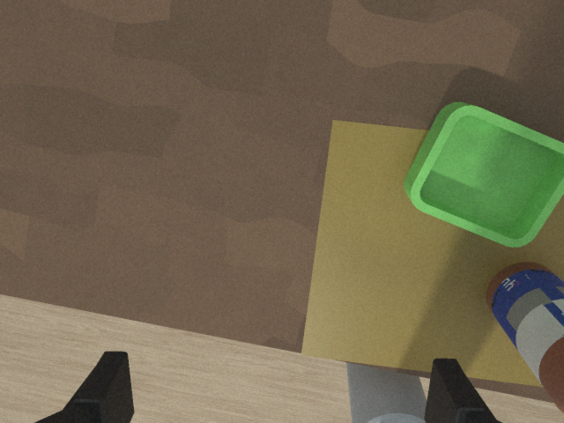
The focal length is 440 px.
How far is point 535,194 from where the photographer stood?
381 mm

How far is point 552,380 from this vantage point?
0.305m

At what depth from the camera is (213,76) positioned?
1.238 ft

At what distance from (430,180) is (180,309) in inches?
10.90

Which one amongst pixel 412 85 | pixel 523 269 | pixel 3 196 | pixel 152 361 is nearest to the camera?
pixel 412 85

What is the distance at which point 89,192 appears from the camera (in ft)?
1.380

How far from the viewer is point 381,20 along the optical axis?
35.4 cm

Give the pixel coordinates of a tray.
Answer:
(486,174)

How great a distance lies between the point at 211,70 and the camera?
376mm

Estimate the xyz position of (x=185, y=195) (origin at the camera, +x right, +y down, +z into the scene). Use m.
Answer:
(-0.091, -0.015, 0.414)

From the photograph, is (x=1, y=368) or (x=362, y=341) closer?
(x=362, y=341)

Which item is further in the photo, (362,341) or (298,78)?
(362,341)

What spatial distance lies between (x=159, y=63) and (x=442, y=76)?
0.238 meters

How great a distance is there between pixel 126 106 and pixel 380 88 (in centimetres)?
22.2

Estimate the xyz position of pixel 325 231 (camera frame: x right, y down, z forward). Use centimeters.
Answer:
(4.1, 1.9, 41.5)

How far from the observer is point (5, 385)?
1.564 meters

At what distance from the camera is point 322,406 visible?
1.489 meters

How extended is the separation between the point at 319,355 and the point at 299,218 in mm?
153
